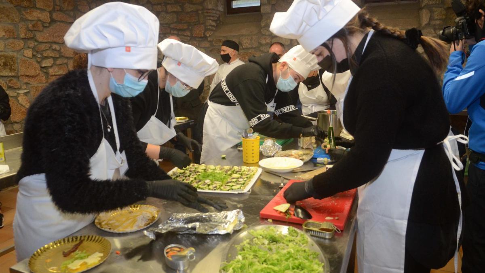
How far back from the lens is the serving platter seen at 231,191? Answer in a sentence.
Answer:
The camera is 5.5 ft from the serving platter seen at 231,191.
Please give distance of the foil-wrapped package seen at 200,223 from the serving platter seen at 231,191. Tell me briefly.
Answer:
Approximately 1.0 ft.
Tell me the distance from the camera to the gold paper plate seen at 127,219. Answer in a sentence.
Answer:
It's 4.7 ft away.
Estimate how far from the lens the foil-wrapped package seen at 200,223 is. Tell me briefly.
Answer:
Depth: 4.5 ft.
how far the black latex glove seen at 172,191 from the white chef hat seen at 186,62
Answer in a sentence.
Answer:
The distance is about 2.9 ft.
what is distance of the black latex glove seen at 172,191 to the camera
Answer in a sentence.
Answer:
I'd estimate 4.5 ft.
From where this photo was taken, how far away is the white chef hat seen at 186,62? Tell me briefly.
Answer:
Roughly 6.8 ft.
